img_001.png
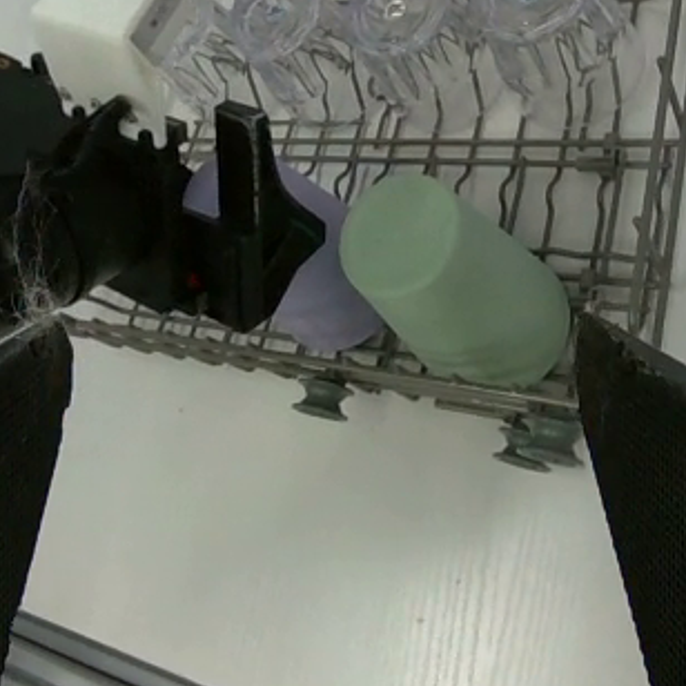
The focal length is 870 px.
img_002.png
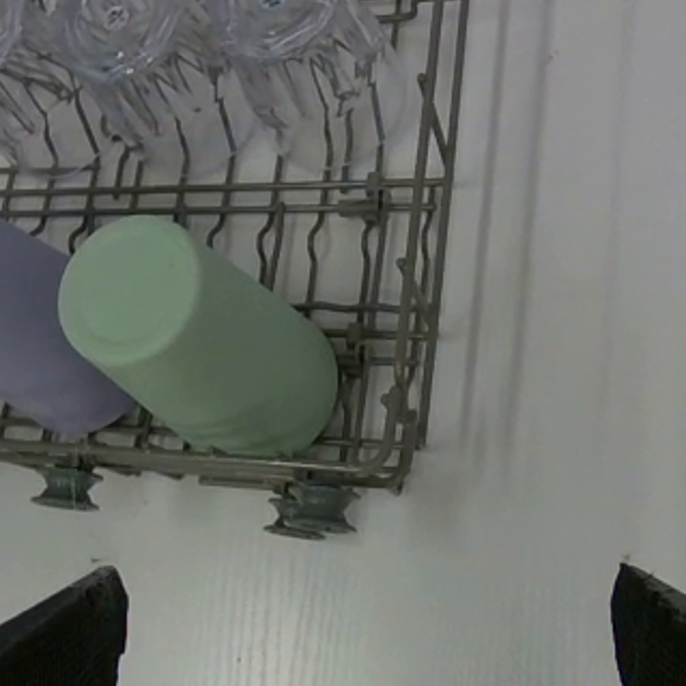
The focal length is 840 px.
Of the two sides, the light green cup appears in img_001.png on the right.
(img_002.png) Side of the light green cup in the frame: left.
